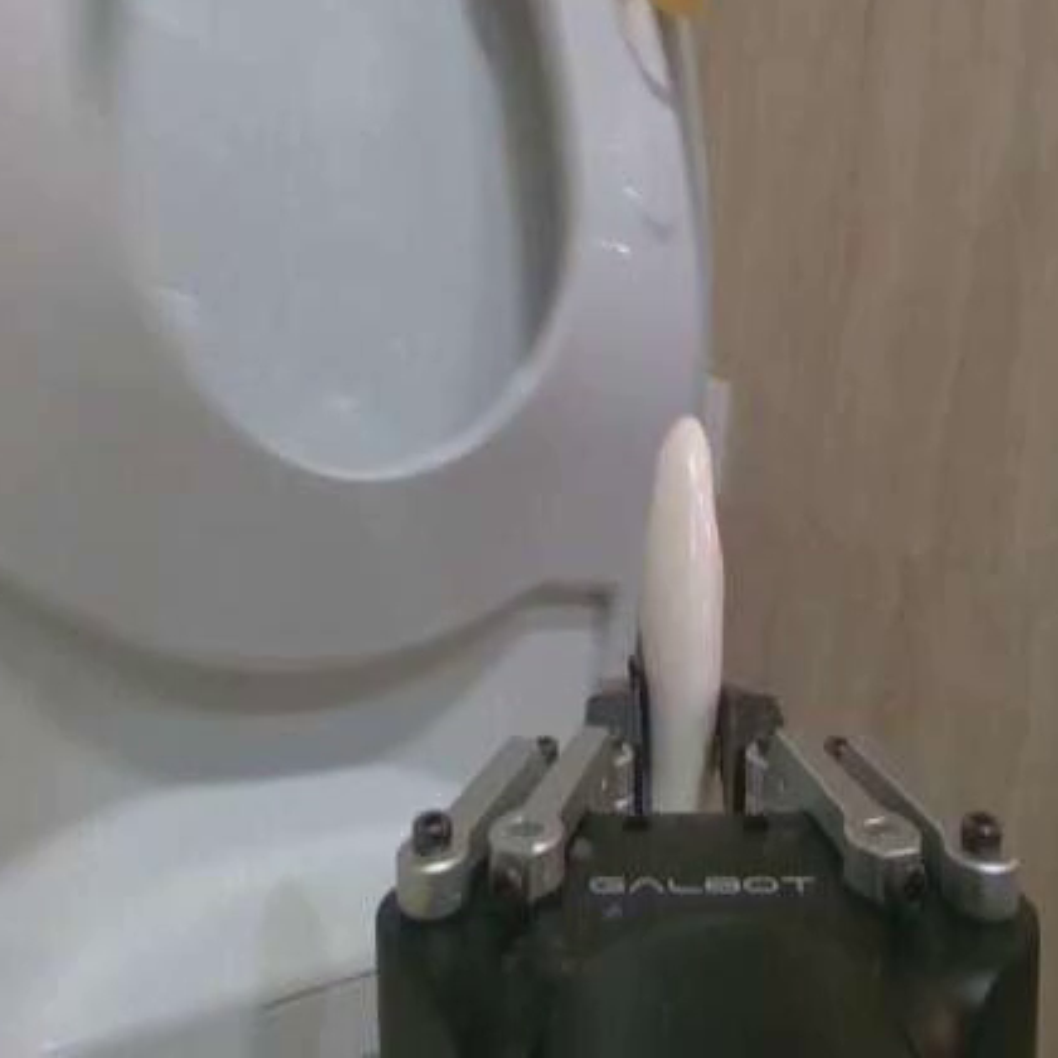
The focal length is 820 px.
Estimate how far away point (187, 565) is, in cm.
28.4
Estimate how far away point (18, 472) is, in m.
0.248
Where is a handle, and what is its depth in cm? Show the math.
Pixel: (681, 568)
Endpoints: (638, 614), (724, 614)
Size in the image = 724 - 638 = 86 px
True size ~ 2.2 cm
Depth = focal length * true size / size in the image = 820 * 2.2 / 86 = 21.0 cm
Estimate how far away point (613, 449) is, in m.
0.411
